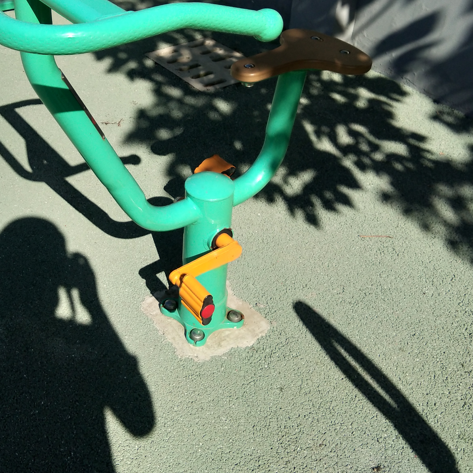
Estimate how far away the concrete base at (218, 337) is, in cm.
191.4
